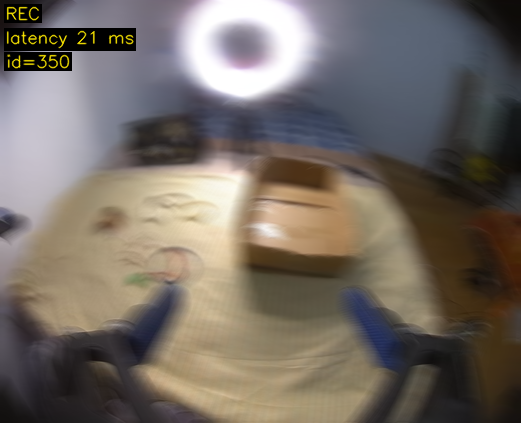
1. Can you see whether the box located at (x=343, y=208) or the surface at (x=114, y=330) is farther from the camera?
the box located at (x=343, y=208)
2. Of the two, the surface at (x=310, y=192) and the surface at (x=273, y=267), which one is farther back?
the surface at (x=310, y=192)
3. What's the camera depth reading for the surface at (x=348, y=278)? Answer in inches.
approximately 11.6 inches
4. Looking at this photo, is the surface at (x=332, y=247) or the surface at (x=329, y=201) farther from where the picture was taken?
the surface at (x=329, y=201)
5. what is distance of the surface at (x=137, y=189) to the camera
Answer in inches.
approximately 17.3 inches
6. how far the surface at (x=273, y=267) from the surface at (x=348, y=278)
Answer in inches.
approximately 4.9 inches
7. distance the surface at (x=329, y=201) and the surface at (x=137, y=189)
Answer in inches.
approximately 18.7 inches
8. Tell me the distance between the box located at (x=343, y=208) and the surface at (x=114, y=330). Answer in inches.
approximately 14.3 inches
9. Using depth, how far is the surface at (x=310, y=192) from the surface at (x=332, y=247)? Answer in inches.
approximately 6.2 inches
